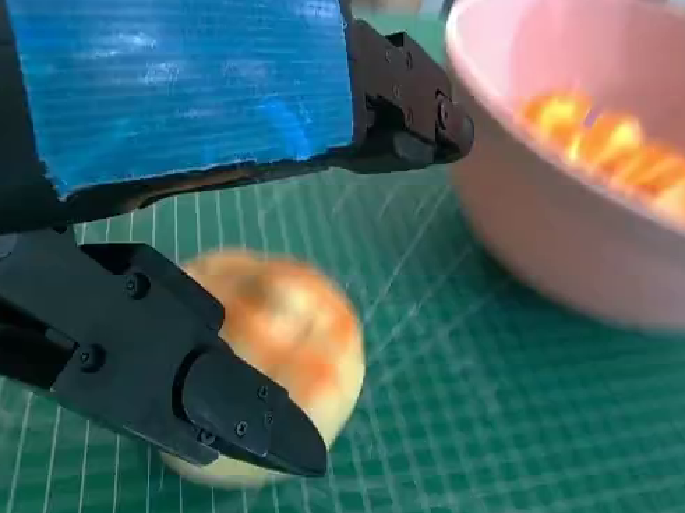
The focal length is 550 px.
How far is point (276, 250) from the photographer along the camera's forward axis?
0.811 feet

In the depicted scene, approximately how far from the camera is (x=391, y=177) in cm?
29.6

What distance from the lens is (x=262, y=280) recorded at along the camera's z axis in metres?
0.168

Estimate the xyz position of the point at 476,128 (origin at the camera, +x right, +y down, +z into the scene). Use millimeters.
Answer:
(49, -46, 195)

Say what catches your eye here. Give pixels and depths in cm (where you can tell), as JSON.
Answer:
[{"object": "roll", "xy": [281, 349], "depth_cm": 15.7}, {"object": "bowl", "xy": [608, 251]}]

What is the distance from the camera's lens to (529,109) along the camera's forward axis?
278 mm

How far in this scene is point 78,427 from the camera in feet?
0.596

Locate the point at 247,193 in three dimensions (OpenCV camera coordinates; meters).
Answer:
(-0.047, -0.032, 0.271)

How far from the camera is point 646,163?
256 mm

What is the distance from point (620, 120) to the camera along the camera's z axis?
10.72 inches

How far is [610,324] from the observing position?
0.809ft

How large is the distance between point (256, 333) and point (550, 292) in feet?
0.402
